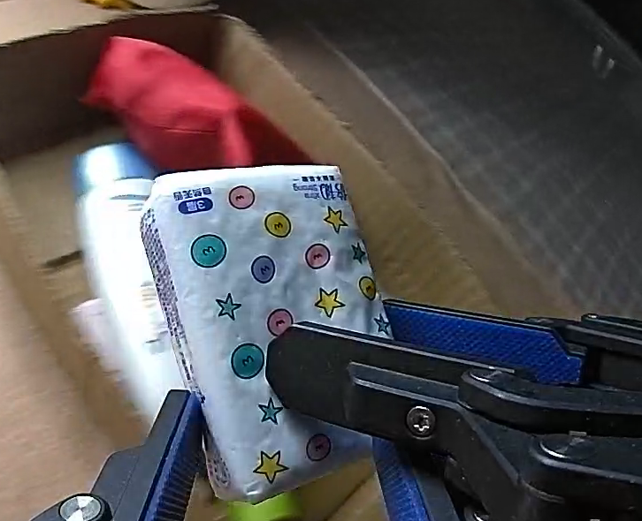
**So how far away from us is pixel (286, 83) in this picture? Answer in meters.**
0.286 meters

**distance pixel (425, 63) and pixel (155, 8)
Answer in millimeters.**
284 millimeters

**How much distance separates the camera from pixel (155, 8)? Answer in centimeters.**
35.9 centimeters

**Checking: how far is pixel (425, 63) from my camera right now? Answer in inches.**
20.7 inches

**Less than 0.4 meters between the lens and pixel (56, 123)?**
yep

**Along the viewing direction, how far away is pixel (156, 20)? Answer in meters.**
0.263 meters

